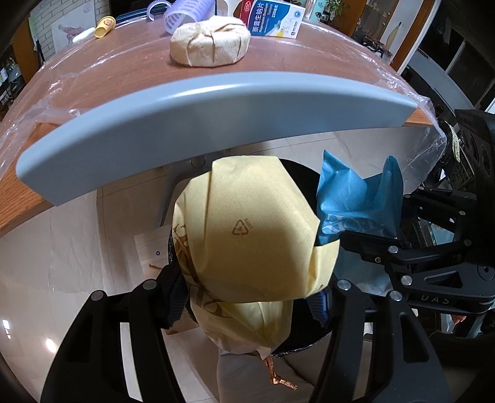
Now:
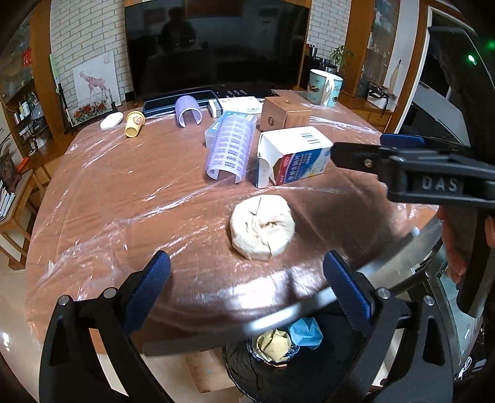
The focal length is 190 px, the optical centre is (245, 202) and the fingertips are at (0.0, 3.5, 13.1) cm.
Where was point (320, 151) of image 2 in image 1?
[288, 7]
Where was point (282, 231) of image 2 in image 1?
[233, 33]
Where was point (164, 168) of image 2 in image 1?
[124, 42]
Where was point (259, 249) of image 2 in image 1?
[198, 40]
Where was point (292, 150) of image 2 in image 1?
out of view
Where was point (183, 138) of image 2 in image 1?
[150, 26]
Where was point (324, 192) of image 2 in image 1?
[296, 46]
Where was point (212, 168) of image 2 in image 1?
[167, 16]
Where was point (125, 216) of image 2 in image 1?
[72, 73]
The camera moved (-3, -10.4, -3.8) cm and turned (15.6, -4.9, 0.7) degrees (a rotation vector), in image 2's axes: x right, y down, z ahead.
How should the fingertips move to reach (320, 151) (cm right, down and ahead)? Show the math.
In image 1: (288, 7)
Lens distortion: too large to triangulate
Estimated depth ≈ 19.4 cm
Right of the camera ≈ 8.2 cm
Down from the camera ≈ -5.7 cm
Offset = (right, down, depth) − fingertips = (8.2, -5.7, 19.4) − (0.0, 3.5, 13.1) = (8.2, -9.2, 6.3) cm
Is that point where the fingertips would close? no
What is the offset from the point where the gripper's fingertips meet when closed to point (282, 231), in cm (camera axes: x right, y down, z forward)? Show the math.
In image 1: (233, 33)
Lens distortion: too large to triangulate
Estimated depth ≈ 15.0 cm
Right of the camera = (x − centre x) × depth ÷ focal length = (282 − 245) × 15.0 ÷ 190 = 2.9 cm
Down from the camera = (y − centre y) × depth ÷ focal length = (231 − 202) × 15.0 ÷ 190 = 2.3 cm
Offset = (right, down, depth) − fingertips = (2.9, 2.3, 15.0) − (0.0, 3.5, 13.1) = (2.9, -1.2, 1.9) cm
Is that point where the fingertips would close? no
